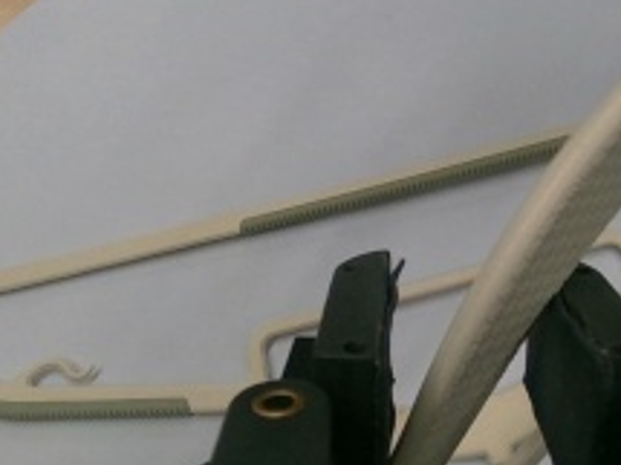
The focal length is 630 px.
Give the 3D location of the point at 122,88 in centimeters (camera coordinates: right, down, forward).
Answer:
(-9.8, -7.7, 35.6)

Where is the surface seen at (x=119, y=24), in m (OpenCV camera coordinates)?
(-0.109, -0.121, 0.392)

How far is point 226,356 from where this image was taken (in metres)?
0.243

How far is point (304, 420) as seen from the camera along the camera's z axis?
68 mm

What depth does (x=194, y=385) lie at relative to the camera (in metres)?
0.236

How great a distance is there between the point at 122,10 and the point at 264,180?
0.582 feet

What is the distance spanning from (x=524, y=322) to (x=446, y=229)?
7.06 inches

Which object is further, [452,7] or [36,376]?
[452,7]

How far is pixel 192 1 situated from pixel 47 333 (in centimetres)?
22.2

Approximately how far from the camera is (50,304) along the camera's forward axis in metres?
0.277

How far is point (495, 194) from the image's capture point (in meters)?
0.262

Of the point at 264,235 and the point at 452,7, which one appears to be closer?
the point at 264,235

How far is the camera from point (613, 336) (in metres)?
0.071

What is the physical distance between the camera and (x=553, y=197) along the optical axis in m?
0.073

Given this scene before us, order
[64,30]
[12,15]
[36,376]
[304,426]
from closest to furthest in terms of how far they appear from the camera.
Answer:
[304,426]
[36,376]
[64,30]
[12,15]

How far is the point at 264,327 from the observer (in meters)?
0.245

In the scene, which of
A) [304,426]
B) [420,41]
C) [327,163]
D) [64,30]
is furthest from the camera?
[64,30]

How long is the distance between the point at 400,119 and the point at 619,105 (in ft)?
0.721

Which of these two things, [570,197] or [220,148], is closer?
[570,197]

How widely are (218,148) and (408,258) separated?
11.5cm

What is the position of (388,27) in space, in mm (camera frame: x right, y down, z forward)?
(43, -111, 345)

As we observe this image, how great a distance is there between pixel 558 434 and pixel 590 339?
0.015 meters

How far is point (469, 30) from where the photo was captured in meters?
0.330
